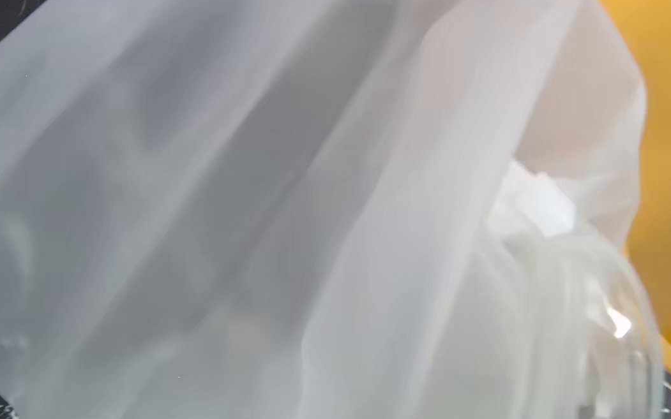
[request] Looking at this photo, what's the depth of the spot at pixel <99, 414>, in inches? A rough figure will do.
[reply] around 7 inches
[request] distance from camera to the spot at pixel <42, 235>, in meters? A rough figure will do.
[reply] around 0.20 meters
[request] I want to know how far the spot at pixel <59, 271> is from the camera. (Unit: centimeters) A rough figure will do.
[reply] around 20 centimeters
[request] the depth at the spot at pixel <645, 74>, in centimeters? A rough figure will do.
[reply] around 25 centimeters
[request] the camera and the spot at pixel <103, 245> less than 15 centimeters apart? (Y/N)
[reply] N
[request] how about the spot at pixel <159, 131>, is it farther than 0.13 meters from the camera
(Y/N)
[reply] Y
